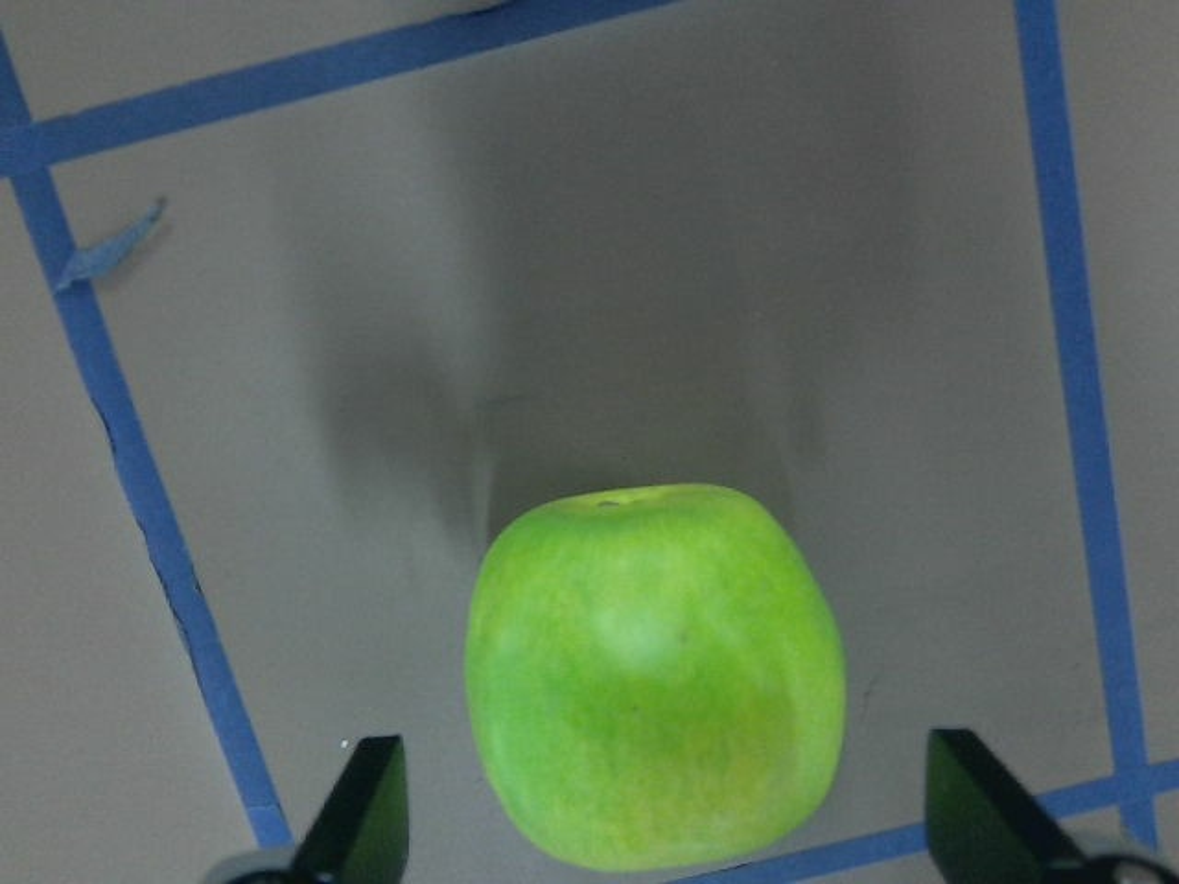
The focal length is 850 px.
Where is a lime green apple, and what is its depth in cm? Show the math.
Pixel: (656, 652)
Edge pixels: (469, 698), (842, 656)
Size in pixels = √((842 - 469)² + (698 - 656)²) = 375 px
Physical size ≈ 7.8 cm
Distance from the camera = focal length · physical size / size in pixels = 850 · 7.8 / 375 = 17.7 cm
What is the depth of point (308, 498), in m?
0.216
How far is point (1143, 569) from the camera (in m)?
0.231
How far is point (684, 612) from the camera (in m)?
0.163
